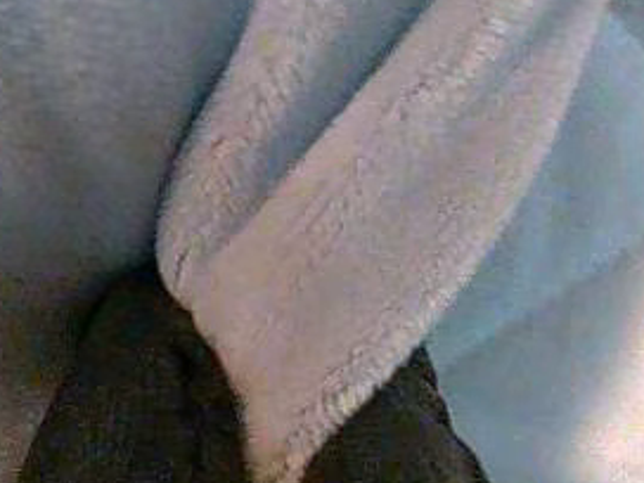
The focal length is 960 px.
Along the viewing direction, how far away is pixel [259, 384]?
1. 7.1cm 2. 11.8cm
1
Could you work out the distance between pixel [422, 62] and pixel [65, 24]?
2.7cm
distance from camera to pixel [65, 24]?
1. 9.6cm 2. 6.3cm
2
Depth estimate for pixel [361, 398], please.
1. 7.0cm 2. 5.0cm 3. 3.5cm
1
